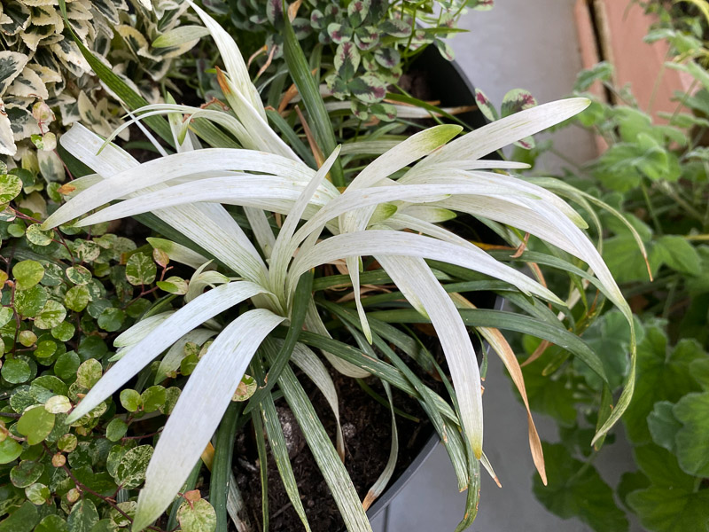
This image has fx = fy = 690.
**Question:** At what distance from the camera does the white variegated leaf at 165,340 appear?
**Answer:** about 0.426 meters

